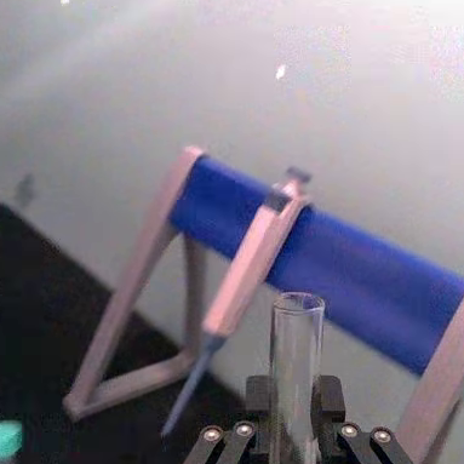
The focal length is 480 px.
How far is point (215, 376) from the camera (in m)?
0.581
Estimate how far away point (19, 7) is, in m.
0.784
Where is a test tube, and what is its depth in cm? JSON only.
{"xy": [293, 419], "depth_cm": 14.2}
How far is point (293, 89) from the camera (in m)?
0.488
